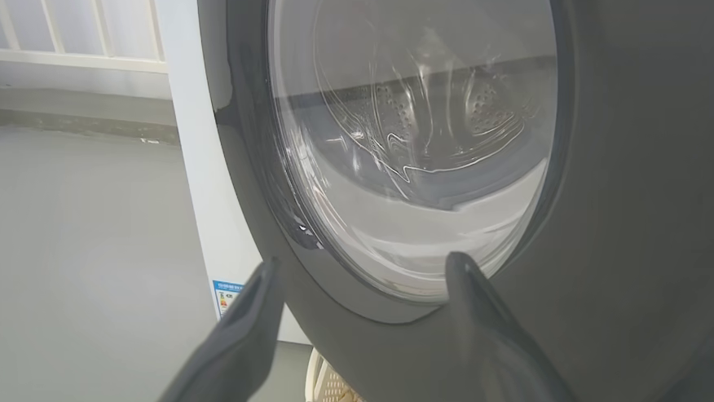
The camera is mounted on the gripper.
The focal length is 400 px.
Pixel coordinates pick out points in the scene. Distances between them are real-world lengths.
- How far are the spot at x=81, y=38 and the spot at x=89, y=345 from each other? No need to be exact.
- approximately 117 centimeters
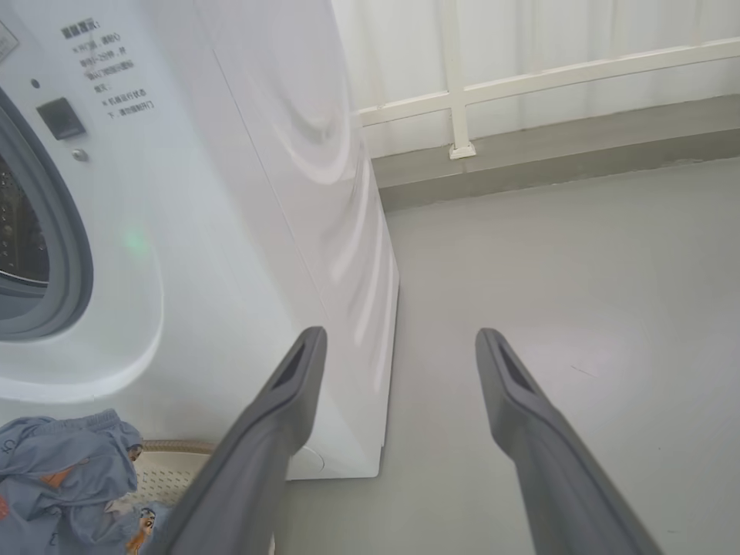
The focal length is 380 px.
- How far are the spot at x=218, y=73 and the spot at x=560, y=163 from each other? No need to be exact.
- approximately 93 centimeters
